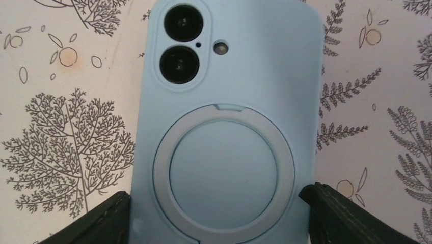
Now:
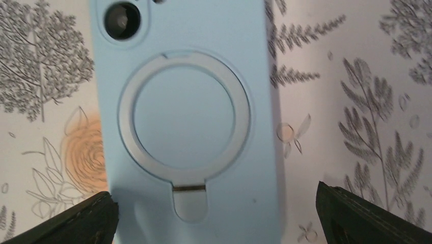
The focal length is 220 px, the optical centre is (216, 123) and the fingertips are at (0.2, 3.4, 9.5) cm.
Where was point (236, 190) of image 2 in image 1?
out of view
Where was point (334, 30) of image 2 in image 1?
[373, 83]
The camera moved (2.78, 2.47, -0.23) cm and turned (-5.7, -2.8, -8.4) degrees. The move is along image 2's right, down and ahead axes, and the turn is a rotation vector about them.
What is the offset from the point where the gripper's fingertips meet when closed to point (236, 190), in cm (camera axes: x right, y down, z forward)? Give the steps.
In image 1: out of view, so can't triangulate
Depth by eye ≈ 9.9 cm
Right of the camera = (x - centre x) × depth / focal length = (236 - 216) × 9.9 / 220 = 0.9 cm
Down from the camera = (y - centre y) × depth / focal length = (190 - 123) × 9.9 / 220 = 3.0 cm
From the fingertips = (right, down, depth) - fingertips = (0.9, 3.0, 9.9) - (0.2, 3.4, 9.5) = (0.7, -0.4, 0.4) cm
Between the fingers? yes
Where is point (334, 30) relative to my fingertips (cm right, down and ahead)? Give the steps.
In image 1: (373, 83)
Lens distortion: small
Without the rotation = (373, 83) rotated by (5.7, 2.8, 8.4) degrees = (399, 84)
Shift in x = 399 - 334 = 65 px
Pixels from centre = 399 - 216 = 183 px
Depth = (focal length × move right - pixels from centre × move ahead) / shift = (220 × 2.78 - 183 × (-0.23)) / 65 = (611.6 - (-42.09)) / 65 = 653.69 / 65 = 10.1 cm
Right of the camera = (x - centre x) × depth / focal length = (334 - 216) × 10.1 / 220 = 5.4 cm
Down from the camera = (y - centre y) × depth / focal length = (30 - 123) × 10.1 / 220 = -4.3 cm
From the fingertips = (right, down, depth) - fingertips = (5.4, -4.3, 10.1) - (0.2, 3.4, 9.5) = (5.2, -7.7, 0.6) cm
Between the fingers? no
